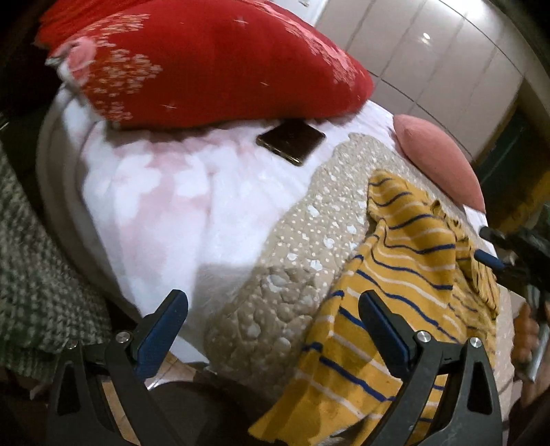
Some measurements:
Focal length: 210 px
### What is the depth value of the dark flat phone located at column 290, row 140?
About 30.5 cm.

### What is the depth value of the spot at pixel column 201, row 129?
About 25.7 cm.

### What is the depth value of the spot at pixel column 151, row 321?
About 7.4 cm.

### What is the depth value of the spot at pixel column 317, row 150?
About 33.1 cm.

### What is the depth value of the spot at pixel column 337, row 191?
About 26.3 cm.

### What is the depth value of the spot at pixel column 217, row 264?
About 15.1 cm.

